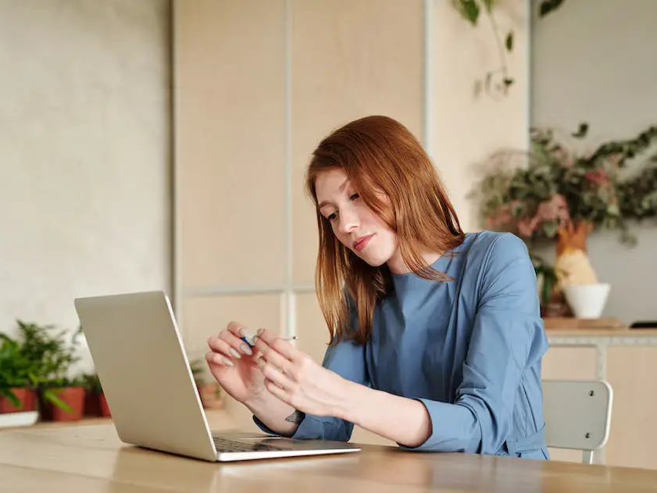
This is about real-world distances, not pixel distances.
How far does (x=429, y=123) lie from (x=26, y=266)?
1757mm

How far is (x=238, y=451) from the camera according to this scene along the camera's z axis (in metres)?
1.36

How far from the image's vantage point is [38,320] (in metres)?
3.80

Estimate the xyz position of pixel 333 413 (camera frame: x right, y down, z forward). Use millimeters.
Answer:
(8, 251, 1377)

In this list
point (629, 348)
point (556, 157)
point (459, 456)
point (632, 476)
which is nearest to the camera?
point (632, 476)

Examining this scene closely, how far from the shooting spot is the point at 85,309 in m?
1.55

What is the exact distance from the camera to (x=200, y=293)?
4.20 meters

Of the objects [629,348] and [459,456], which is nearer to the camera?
[459,456]

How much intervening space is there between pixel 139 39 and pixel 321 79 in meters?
1.02

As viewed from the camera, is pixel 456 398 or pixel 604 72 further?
pixel 604 72

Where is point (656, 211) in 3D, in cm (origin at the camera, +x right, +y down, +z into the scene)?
(127, -14, 353)

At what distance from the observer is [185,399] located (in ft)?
4.44

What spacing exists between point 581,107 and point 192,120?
5.71 feet

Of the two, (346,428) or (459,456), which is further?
(346,428)

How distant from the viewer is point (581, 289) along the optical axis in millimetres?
3344

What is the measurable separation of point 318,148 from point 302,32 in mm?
2118

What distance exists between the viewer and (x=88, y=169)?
4014 mm

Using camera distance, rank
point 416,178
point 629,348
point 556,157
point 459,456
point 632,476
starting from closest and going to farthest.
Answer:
point 632,476 → point 459,456 → point 416,178 → point 629,348 → point 556,157

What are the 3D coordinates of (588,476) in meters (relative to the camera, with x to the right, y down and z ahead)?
(0.32, 0.29, 1.13)

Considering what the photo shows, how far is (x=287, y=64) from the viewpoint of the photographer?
3885 mm

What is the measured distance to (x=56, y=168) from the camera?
3897mm

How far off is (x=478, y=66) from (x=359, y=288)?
197 centimetres

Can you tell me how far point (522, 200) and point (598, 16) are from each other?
88cm
